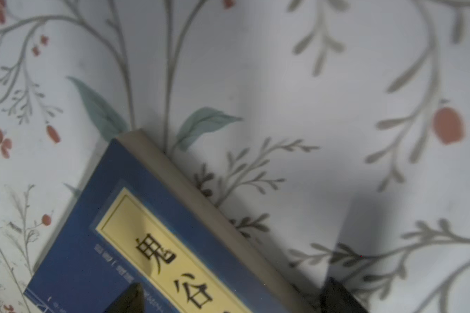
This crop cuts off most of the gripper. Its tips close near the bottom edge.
The separation between the fingertips and the blue book located at column 86, row 277 measures 0.07 m.
